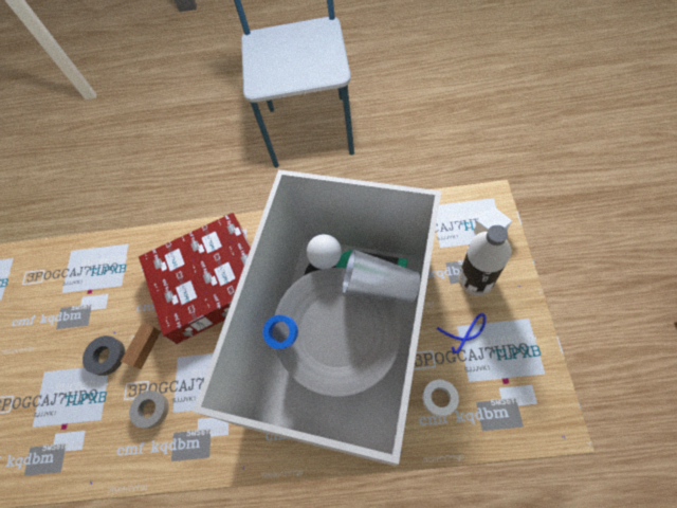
How far away from the viewer does the ball at pixel (x=324, y=251) sit? Measure in m.
That's 0.688 meters.
The box at pixel (x=196, y=277) is how far from the ball at pixel (x=324, y=251)? Measure in m.
Roughly 0.279 meters in a straight line.
Depth estimate for the bottle at pixel (x=485, y=260), please. Measure in m.
It's about 0.692 meters away.
Which is closer: the spot at pixel (x=600, y=146), the plate at pixel (x=336, y=336)?
The plate at pixel (x=336, y=336) is the nearer one.
Estimate depth: the spot at pixel (x=246, y=246). Measure in m.
I'd estimate 0.835 meters.
What is the depth value of the spot at pixel (x=201, y=330)? Measure in m.
Depth: 0.822 meters.
is the camera less than 1 meter away from the spot at pixel (x=502, y=74)
No.
